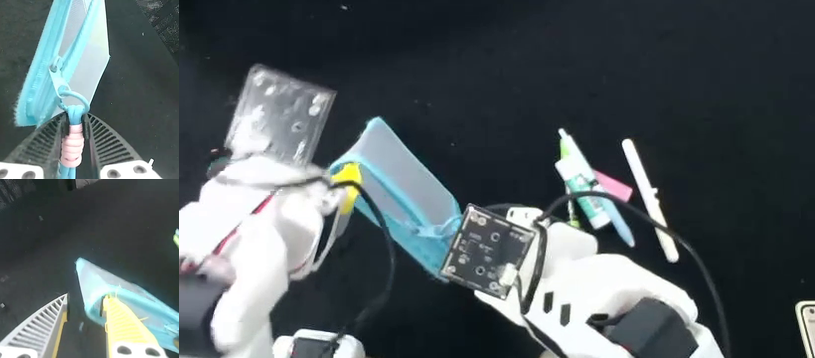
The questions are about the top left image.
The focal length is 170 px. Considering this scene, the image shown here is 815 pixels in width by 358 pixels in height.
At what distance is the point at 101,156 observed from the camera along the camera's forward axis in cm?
8.7

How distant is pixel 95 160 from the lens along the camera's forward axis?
8.5 cm

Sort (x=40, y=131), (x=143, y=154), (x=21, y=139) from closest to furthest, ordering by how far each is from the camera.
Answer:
(x=40, y=131), (x=21, y=139), (x=143, y=154)

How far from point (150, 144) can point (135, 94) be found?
0.346ft

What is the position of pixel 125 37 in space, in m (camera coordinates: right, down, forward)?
(0.090, -0.131, 0.425)

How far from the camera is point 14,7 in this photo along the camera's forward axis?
1.073 ft

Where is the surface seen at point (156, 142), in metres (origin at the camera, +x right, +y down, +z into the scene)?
(0.138, 0.109, 0.351)

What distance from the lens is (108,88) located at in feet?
1.148

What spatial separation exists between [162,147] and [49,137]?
31.9cm

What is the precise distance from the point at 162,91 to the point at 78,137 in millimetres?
337

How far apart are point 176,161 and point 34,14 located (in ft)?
1.369

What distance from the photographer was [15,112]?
0.262 meters

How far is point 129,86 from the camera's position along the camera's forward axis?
1.225 ft

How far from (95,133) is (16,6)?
0.330m

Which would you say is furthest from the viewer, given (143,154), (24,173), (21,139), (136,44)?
(136,44)

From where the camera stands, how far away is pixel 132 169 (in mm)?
77

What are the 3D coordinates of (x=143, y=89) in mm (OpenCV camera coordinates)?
(121, 0, 386)

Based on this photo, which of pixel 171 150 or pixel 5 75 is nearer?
pixel 5 75

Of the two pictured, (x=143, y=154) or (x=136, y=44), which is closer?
(x=143, y=154)

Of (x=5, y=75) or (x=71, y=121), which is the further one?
(x=5, y=75)

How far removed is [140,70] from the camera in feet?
1.323

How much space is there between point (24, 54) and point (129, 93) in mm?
226

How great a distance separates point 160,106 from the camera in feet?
1.275
